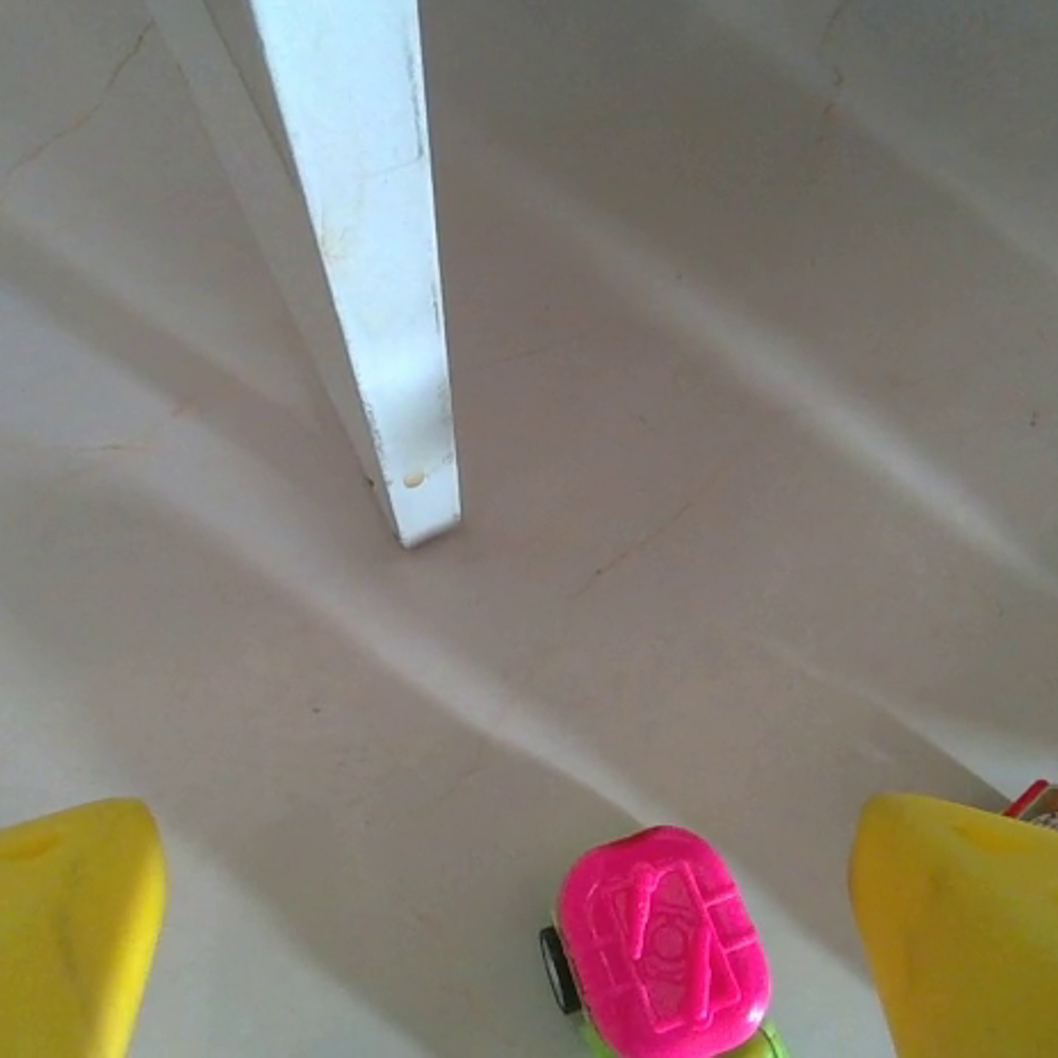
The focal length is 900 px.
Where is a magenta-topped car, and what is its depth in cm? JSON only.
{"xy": [662, 947], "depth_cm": 11.8}
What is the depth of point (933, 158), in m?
0.203
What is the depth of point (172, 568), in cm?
16.7
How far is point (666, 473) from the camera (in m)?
0.177
